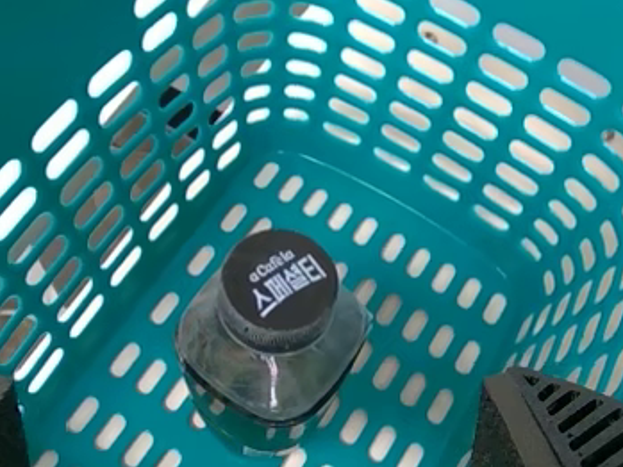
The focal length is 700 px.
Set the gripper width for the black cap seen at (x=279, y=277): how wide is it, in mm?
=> approx. 38 millimetres
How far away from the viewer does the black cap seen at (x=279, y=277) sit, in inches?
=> approx. 9.0 inches
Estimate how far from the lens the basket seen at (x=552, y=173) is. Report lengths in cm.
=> approx. 35.6 centimetres
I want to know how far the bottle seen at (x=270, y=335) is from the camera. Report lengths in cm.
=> approx. 22.4 centimetres
